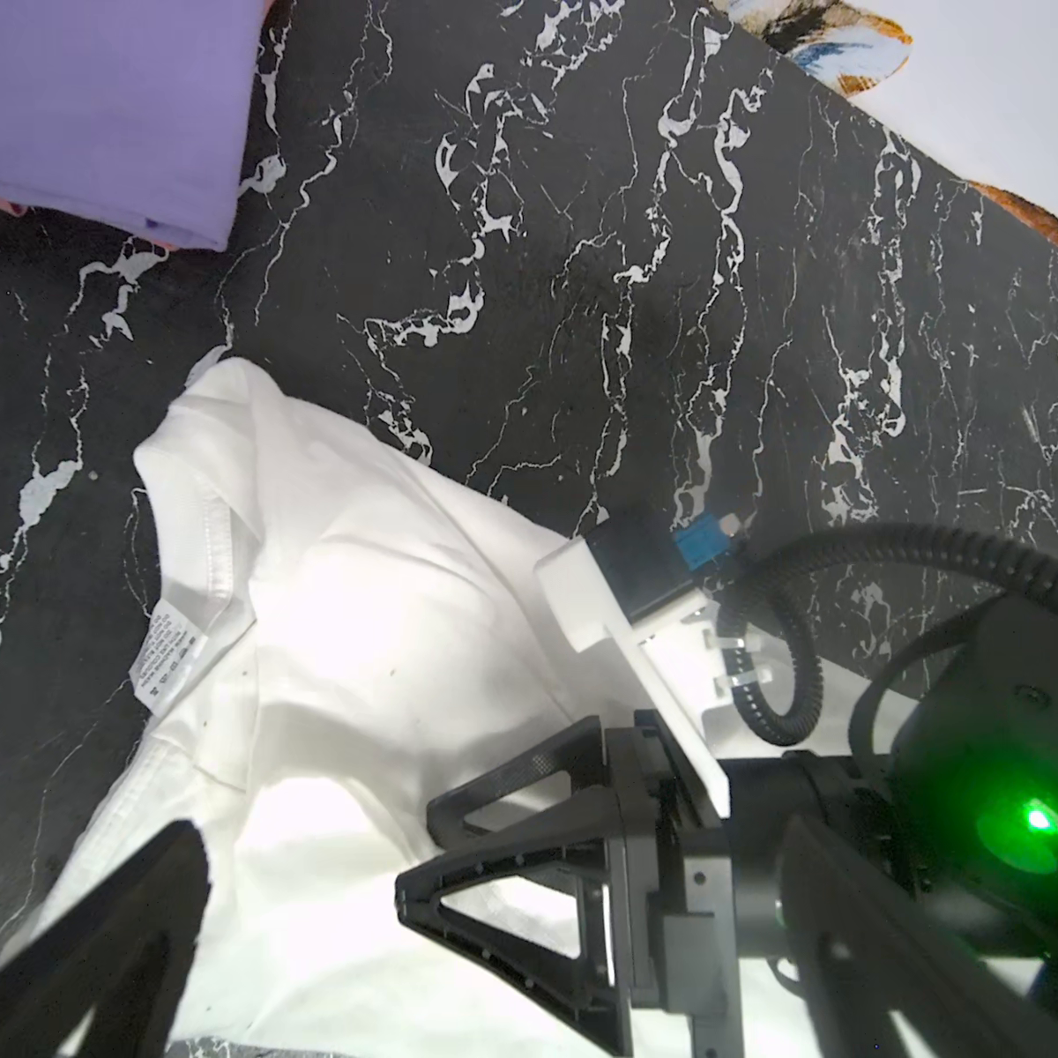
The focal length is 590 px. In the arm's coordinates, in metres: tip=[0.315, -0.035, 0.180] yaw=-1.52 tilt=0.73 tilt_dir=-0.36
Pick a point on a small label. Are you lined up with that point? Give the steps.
Small label: at (170, 641)
Where the gripper would land if it went straight down: (366, 722)
Offset right in the image ≈ -0.074 m
Offset up in the image ≈ 0.031 m
Image right, in the arm's axes = (cos(yaw), sin(yaw)) = (cos(-1.52), sin(-1.52)) = (0.051, -0.999)
Image up, in the arm's axes = (-sin(yaw), cos(yaw)) = (0.999, 0.051)
Move = offset right × image right + offset up × image up = -0.074 × (0.051, -0.999) + 0.031 × (0.999, 0.051) = (0.027, 0.076) m
Goal = tip + move = (0.315, -0.035) + (0.027, 0.076) = (0.342, 0.041) m
Length of the move = √(0.027² + 0.076²) = 0.081 m
Lined up (within 0.02 m)? 0.081 ≥ 0.02, so no
